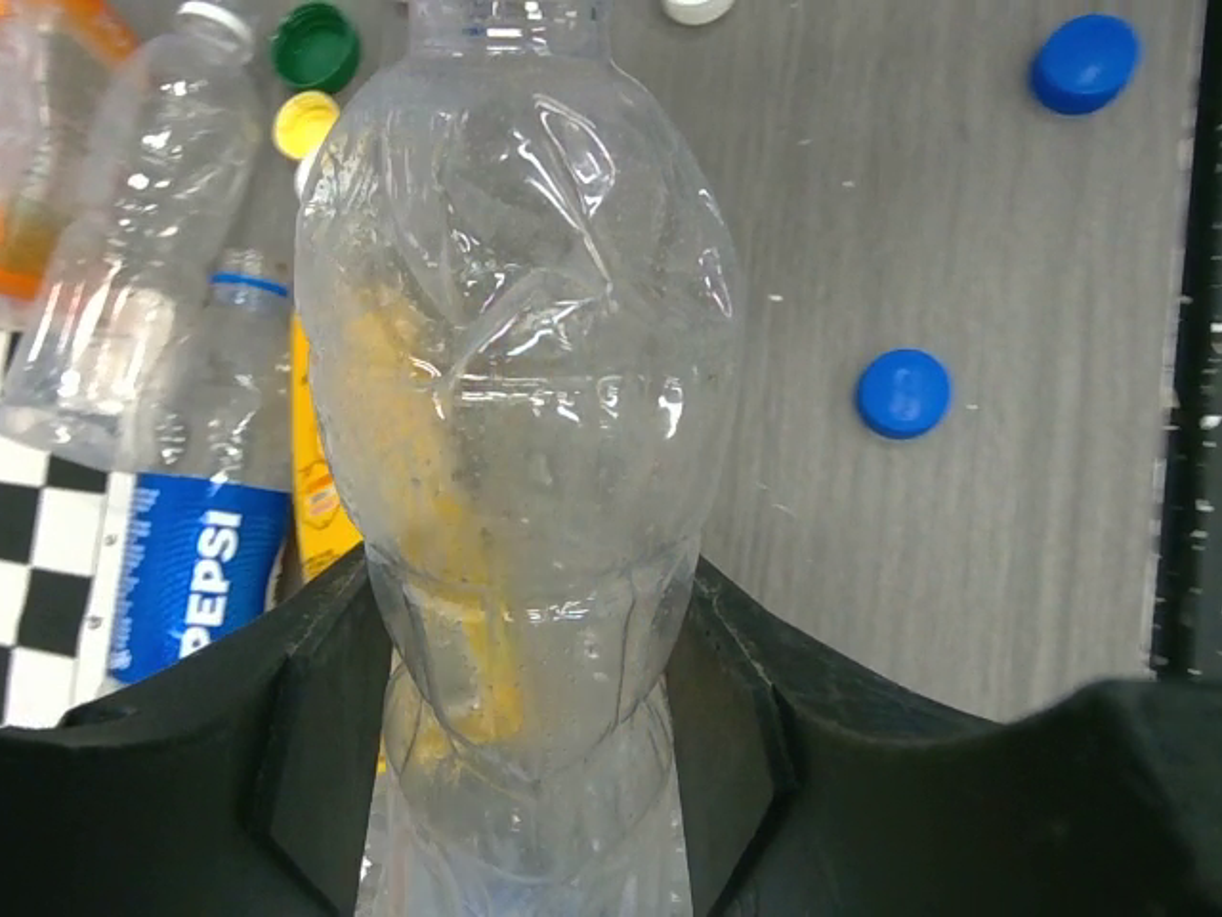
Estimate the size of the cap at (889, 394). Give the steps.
Real size ≈ 3.0 cm
Edges: (856, 394), (949, 394)
Apparent size = 949 - 856 = 93 px
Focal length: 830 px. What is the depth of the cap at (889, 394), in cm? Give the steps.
Depth = focal length * real size / apparent size = 830 * 3.0 / 93 = 26.8 cm
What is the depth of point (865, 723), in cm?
7.0
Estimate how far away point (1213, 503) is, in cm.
26.0
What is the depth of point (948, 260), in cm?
29.0
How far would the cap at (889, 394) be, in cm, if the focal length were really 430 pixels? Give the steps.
Depth = focal length * real size / apparent size = 430 * 3.0 / 93 = 13.9 cm
